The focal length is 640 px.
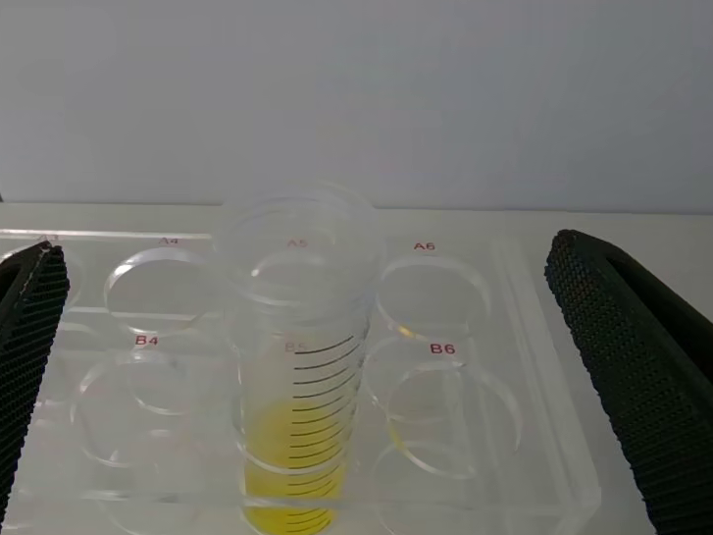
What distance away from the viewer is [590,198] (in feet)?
1.05

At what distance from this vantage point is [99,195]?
29.4cm

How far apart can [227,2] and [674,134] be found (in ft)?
0.65

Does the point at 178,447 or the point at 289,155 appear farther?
the point at 289,155

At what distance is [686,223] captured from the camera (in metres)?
0.32

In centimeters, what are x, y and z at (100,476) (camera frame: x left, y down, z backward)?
(8.1, 6.6, -19.1)

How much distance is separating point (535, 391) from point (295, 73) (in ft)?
0.50

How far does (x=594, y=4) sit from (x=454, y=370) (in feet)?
0.47

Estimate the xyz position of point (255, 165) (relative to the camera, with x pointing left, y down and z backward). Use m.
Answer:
(0.047, -0.047, -0.289)

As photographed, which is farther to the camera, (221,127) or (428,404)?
(221,127)

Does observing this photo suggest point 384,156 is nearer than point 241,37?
No

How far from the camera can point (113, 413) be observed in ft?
0.67

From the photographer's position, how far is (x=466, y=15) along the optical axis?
9.80 inches

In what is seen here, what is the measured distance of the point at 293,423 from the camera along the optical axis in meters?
0.13

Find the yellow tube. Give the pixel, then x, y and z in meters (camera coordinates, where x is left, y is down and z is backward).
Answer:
(301, 384), at (0.011, 0.022, -0.121)

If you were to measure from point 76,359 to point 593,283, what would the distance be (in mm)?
177

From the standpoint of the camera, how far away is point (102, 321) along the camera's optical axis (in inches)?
9.24

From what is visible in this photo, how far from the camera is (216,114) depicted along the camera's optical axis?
0.27 meters
